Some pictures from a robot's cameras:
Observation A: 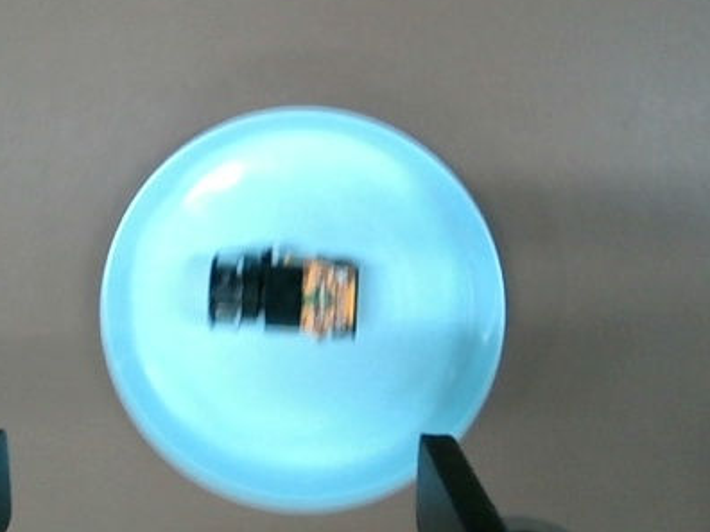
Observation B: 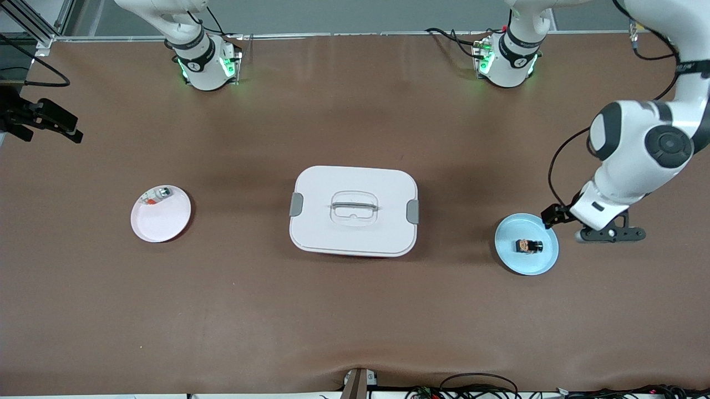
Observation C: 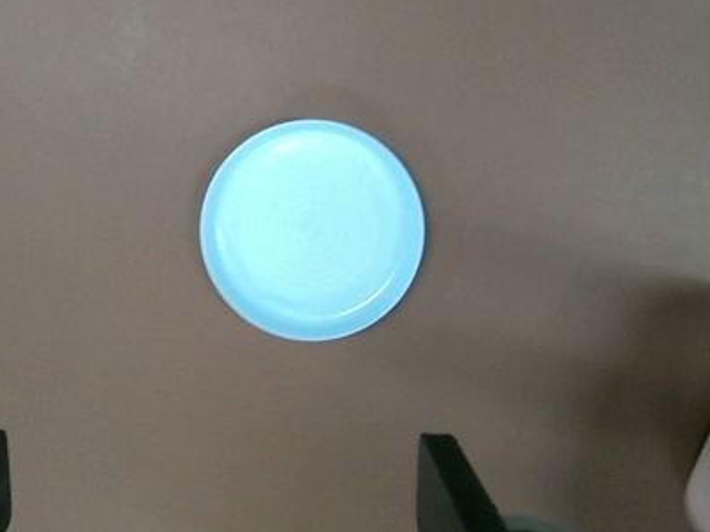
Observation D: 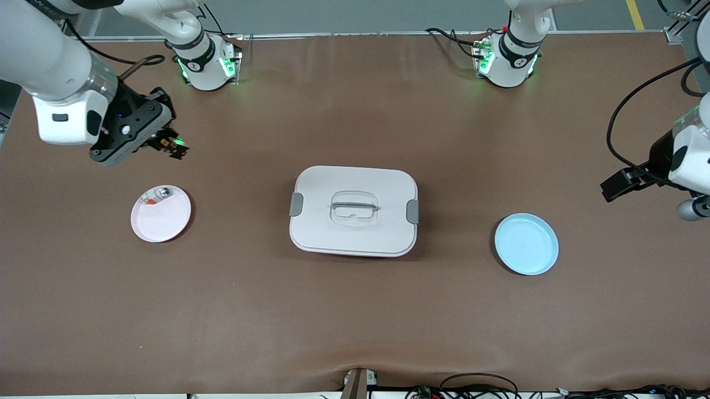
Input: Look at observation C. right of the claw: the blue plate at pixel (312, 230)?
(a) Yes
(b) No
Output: a
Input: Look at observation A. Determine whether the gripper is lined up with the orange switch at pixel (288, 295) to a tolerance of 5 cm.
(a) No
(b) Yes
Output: b
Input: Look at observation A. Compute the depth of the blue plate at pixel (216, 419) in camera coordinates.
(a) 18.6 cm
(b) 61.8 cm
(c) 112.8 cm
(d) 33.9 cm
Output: d
